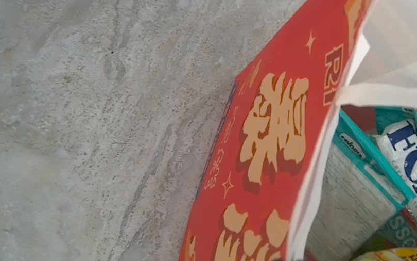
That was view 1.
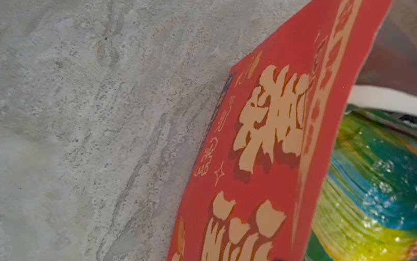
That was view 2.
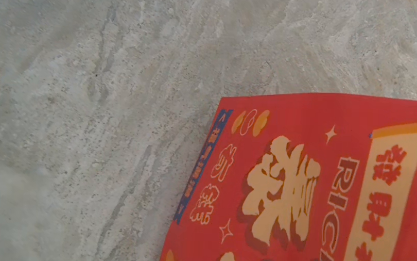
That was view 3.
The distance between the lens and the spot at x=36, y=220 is 341 mm.
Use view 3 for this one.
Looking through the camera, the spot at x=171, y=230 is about 317 mm away.
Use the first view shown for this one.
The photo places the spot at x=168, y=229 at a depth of 326 mm.
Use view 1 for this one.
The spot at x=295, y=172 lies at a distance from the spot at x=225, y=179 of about 92 mm.
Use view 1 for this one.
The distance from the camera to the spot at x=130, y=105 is 338 mm.
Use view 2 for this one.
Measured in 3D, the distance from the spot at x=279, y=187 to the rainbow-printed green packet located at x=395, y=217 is 50 mm.
